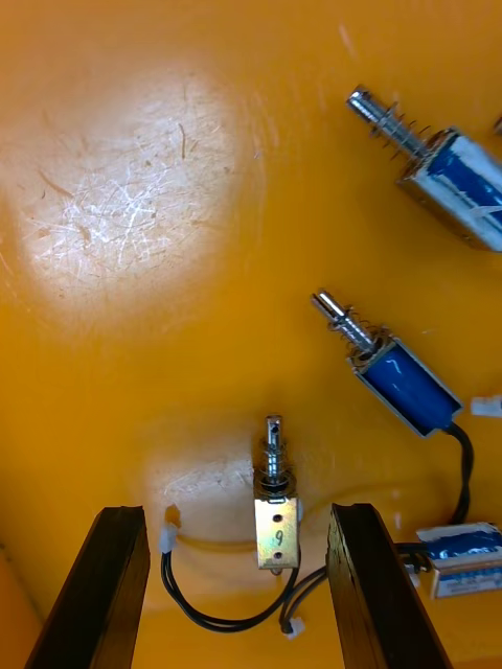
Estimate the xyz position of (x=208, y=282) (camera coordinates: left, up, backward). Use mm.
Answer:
(9, 12, -120)

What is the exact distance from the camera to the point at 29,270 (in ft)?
0.397

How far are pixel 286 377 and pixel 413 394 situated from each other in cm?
3.7

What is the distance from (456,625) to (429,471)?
0.071 meters

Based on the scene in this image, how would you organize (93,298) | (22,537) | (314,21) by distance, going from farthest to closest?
(22,537) > (93,298) > (314,21)

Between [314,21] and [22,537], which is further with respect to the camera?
[22,537]

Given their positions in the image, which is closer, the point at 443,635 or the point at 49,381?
the point at 49,381

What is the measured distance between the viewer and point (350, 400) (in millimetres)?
129

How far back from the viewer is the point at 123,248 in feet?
0.387

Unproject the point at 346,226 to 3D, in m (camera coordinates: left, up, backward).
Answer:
(-0.029, 0.027, -0.114)

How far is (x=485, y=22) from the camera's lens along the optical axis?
0.323 ft

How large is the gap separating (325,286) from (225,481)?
7.4cm

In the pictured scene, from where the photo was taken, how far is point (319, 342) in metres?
0.124

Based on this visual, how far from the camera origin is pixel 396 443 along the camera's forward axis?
13.3 centimetres

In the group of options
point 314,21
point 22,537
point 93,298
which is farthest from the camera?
point 22,537

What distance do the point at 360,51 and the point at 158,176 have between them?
6.0cm

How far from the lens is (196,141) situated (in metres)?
0.109

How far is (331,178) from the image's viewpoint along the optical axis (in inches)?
4.35

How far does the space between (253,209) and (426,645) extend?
0.328ft

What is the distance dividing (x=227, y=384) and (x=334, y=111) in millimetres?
83

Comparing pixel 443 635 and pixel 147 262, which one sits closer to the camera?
pixel 147 262

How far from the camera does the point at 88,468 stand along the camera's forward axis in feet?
0.462

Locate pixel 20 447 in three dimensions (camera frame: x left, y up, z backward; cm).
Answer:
(7.6, -4.2, -13.9)
